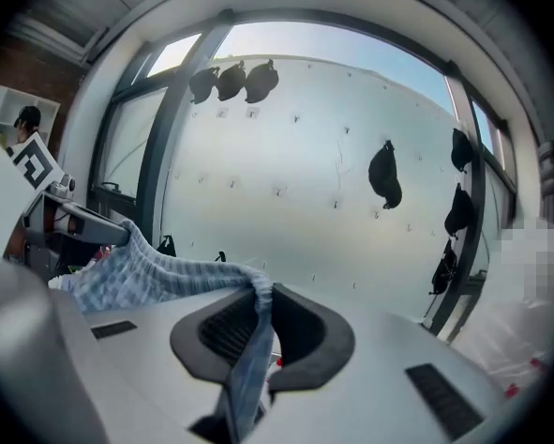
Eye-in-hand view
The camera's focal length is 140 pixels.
The picture puts the point at (309, 137) at a depth of 0.49 m.
The camera depth at the point at (234, 255) is 0.58 m.
In camera coordinates, the point at (225, 213) has a depth of 0.56 m.
Along the camera's viewing axis, the point at (268, 130) is 0.50 m out.
The camera sees the point at (251, 242) at a depth of 0.56 m.
In the real scene, the point at (225, 213) and the point at (251, 242) are separated by 0.16 m, point to point.
The range from the camera to the point at (373, 226) is 0.51 m.
In camera coordinates, the point at (245, 138) has a depth of 0.52 m.
